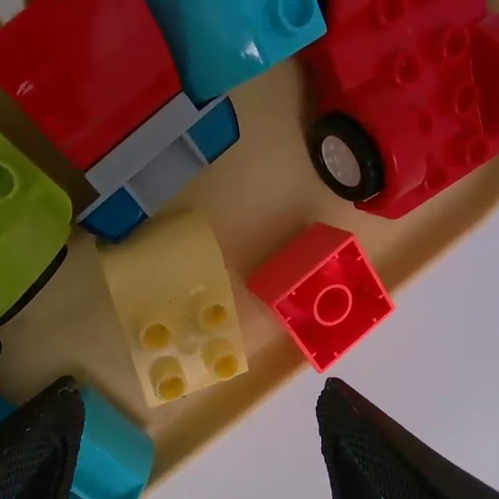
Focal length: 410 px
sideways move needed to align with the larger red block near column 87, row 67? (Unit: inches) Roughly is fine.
Estimate: 1 in to the left.
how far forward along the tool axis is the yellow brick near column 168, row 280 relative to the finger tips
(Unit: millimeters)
About 24 mm, forward only.
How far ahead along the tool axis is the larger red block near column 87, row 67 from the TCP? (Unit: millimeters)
Roughly 19 mm.
